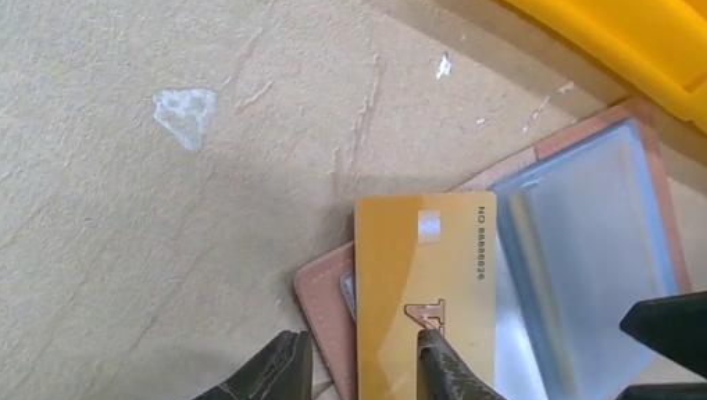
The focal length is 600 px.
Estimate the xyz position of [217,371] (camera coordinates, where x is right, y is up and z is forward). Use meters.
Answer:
(-0.040, -0.050, 0.175)

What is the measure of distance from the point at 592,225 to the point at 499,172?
0.143 feet

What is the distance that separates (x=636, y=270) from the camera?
228 mm

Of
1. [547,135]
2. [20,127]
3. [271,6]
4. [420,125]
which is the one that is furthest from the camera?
[547,135]

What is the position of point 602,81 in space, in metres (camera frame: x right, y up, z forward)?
(0.097, 0.046, 0.230)

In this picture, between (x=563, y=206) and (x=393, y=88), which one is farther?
(x=563, y=206)

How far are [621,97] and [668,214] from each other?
0.052m

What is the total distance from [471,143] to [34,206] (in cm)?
13.4

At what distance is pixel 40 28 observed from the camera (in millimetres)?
155

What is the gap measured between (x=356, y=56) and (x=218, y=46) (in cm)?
4.2

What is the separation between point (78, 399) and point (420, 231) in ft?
0.356

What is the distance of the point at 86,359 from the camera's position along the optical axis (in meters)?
0.161

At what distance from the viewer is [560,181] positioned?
21.3 centimetres

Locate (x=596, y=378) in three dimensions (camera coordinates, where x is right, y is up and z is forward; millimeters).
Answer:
(97, -71, 226)

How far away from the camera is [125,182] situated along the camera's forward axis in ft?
0.537

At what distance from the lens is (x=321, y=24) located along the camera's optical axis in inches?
7.22

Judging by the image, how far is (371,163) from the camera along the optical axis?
19.2 centimetres

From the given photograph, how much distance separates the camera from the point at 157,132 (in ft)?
0.545

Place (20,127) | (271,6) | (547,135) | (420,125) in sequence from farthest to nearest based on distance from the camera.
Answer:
(547,135) → (420,125) → (271,6) → (20,127)

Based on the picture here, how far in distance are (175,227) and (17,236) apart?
0.038 meters

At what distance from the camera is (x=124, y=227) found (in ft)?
0.537

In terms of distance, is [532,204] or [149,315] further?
[532,204]

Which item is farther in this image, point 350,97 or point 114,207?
point 350,97
